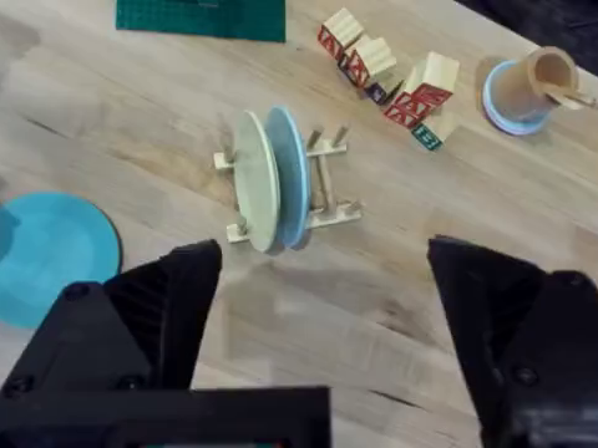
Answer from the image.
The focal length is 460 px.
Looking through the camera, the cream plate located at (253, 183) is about 36 cm away.
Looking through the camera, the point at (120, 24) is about 44 cm away.
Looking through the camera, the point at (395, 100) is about 43 cm away.
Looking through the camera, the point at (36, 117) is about 42 cm away.
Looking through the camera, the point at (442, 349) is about 44 cm away.
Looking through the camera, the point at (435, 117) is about 44 cm away.
